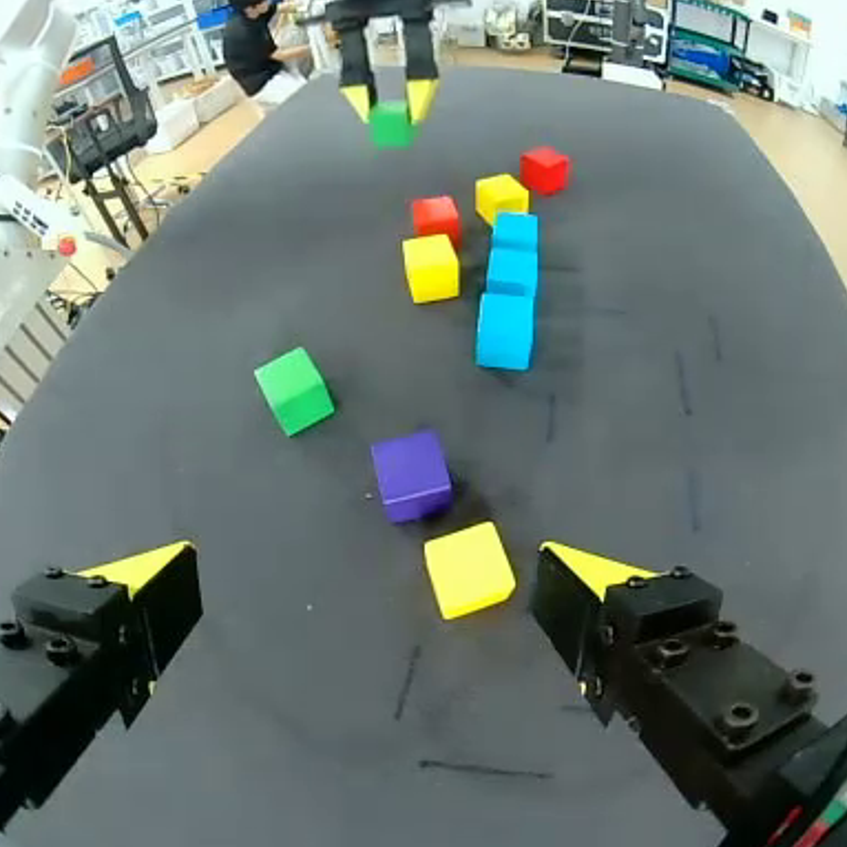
Prompt: If the yellow cube at pixel column 469, row 569 were put where the red cube at pixel column 542, row 164 is and the red cube at pixel column 542, row 164 where the yellow cube at pixel column 469, row 569 is, would the red cube at pixel column 542, row 164 be moving away from the camera?
Response: No.

Prompt: A robot ignoring depth compares the image sizes of the red cube at pixel column 542, row 164 and the green cube at pixel column 297, row 396. Would it underestimate or overestimate the true size of the green cube at pixel column 297, row 396 relative to the red cube at pixel column 542, row 164?
Response: Overestimate.

Prompt: Suppose the camera faces due south. Is the green cube at pixel column 297, row 396 on the east or west side of the red cube at pixel column 542, row 164?
Response: East.

Prompt: If a visual-servo error is the green cube at pixel column 297, row 396's pixel position minus the red cube at pixel column 542, row 164's, does the x part of that error point right or left?
Response: Left.

